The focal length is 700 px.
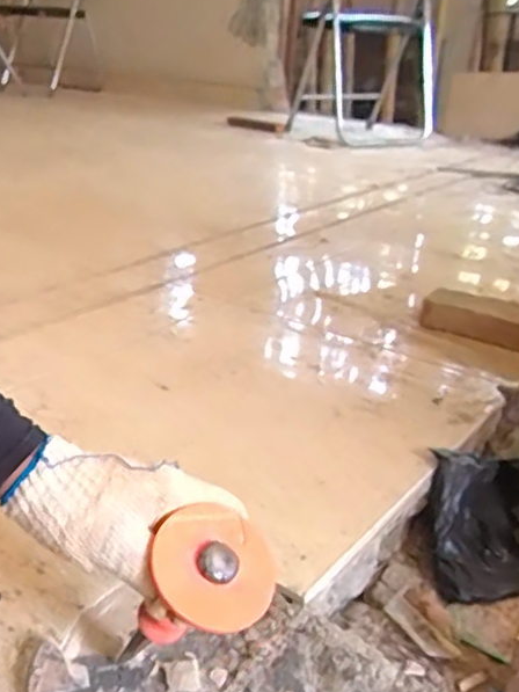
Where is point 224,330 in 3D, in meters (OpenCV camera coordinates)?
(-0.055, -0.023, 1.108)

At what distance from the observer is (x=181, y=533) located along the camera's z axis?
404 millimetres

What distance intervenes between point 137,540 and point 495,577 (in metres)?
0.44

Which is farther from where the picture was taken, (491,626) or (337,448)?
(337,448)

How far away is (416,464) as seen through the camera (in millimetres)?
748

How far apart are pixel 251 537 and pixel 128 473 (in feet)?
0.28

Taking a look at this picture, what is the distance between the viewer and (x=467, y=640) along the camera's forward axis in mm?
620

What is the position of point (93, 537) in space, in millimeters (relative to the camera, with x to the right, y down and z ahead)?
(-94, 108, 392)

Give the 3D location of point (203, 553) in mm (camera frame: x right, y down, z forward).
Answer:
(-33, 120, 401)

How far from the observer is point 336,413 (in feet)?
2.78

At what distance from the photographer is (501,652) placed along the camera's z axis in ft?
1.98

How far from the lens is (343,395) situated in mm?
909

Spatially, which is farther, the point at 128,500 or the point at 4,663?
the point at 4,663

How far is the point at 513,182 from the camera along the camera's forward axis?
6.811 ft

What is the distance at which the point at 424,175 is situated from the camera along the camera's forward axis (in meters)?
2.17

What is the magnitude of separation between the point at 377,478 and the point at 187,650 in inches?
11.24

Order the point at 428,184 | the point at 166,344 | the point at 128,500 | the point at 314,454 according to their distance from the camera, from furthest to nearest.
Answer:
1. the point at 428,184
2. the point at 166,344
3. the point at 314,454
4. the point at 128,500

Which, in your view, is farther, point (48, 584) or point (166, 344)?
point (166, 344)

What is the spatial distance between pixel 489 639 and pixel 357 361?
0.46 metres

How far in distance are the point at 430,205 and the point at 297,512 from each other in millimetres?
1426

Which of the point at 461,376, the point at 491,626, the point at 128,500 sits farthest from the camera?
the point at 461,376

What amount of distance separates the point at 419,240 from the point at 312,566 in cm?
111.0

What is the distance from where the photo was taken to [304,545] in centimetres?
62.1
